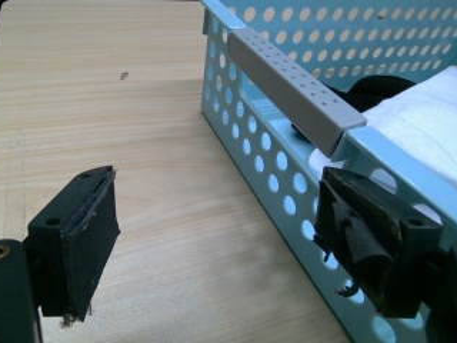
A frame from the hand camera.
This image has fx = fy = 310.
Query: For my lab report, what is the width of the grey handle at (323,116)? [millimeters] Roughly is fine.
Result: 16 millimetres
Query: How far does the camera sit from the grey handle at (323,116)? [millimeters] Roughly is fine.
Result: 102 millimetres
